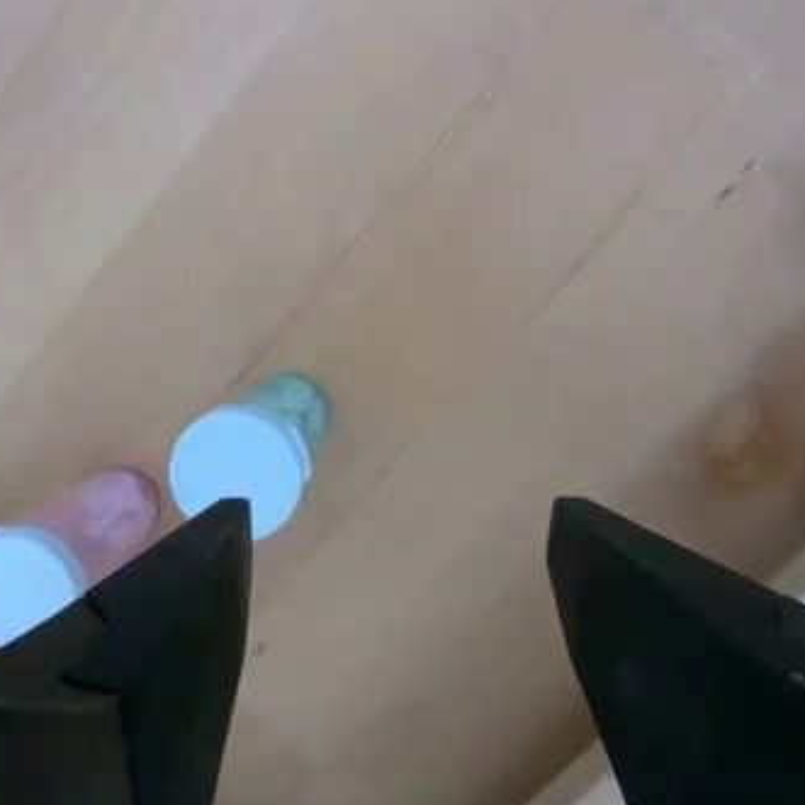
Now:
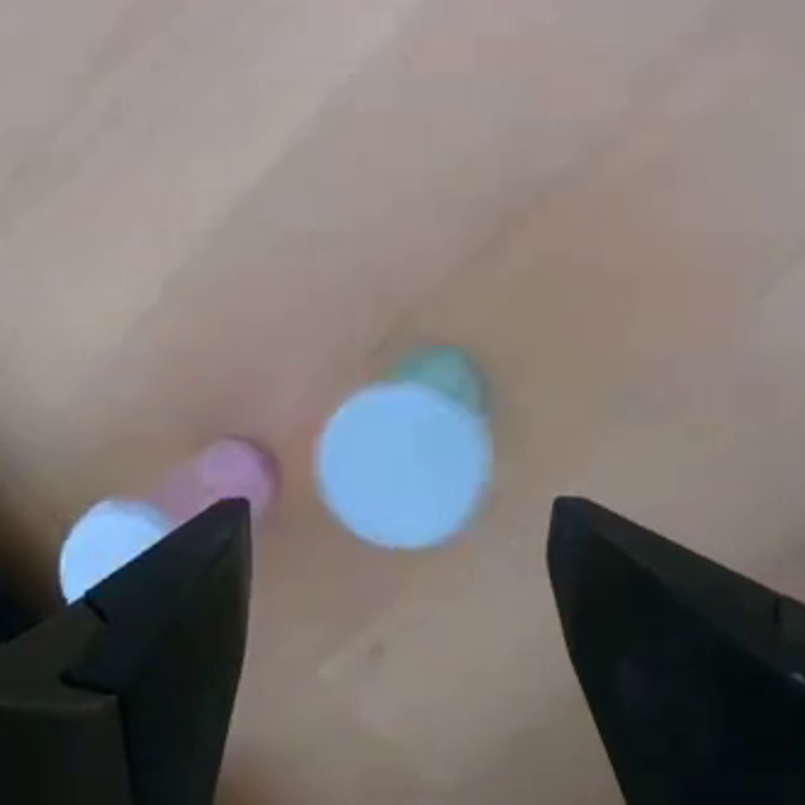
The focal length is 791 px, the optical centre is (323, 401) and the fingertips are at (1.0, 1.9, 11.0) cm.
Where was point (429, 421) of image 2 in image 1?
[254, 434]
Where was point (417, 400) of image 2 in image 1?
[245, 420]
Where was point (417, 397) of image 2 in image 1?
[245, 418]
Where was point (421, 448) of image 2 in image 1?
[250, 457]
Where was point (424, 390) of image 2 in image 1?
[254, 411]
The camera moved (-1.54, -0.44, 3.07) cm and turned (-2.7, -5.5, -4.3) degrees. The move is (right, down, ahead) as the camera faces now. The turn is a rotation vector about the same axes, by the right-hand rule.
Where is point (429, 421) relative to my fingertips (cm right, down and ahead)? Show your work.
In image 1: (254, 434)
Lens distortion: small
Corrected for the turn = (254, 434) rotated by (2.7, 5.5, 4.3) degrees = (329, 394)
Parallax in x = 329 - 429 = -100 px
Pixels from centre = 329 - 323 = 6 px
Depth = (focal length * move right - pixels from centre * move ahead) / parallax = (791 * (-1.54) - 6 * 3.07) / (-100) = (-1218.14 - 18.42) / (-100) = -1236.56 / (-100) = 12.4 cm
Right of the camera = (x - centre x) * depth / focal length = (429 - 323) * 12.4 / 791 = 1.7 cm
Down from the camera = (y - centre y) * depth / focal length = (421 - 401) * 12.4 / 791 = 0.3 cm
Offset = (right, down, depth) - fingertips = (1.7, 0.3, 12.4) - (1.0, 1.9, 11.0) = (0.7, -1.6, 1.4) cm
Between the fingers? no
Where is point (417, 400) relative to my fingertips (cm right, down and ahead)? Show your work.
In image 1: (245, 420)
Lens distortion: small
Corrected for the turn = (245, 420) rotated by (2.7, 5.5, 4.3) degrees = (321, 380)
Parallax in x = 321 - 417 = -96 px
Pixels from centre = 321 - 323 = -2 px
Depth = (focal length * move right - pixels from centre * move ahead) / parallax = (791 * (-1.54) - (-2) * 3.07) / (-96) = (-1218.14 - (-6.14)) / (-96) = -1212 / (-96) = 12.6 cm
Right of the camera = (x - centre x) * depth / focal length = (417 - 323) * 12.6 / 791 = 1.5 cm
Down from the camera = (y - centre y) * depth / focal length = (400 - 401) * 12.6 / 791 = 0.0 cm
Offset = (right, down, depth) - fingertips = (1.5, 0.0, 12.6) - (1.0, 1.9, 11.0) = (0.5, -1.9, 1.6) cm
Between the fingers? no
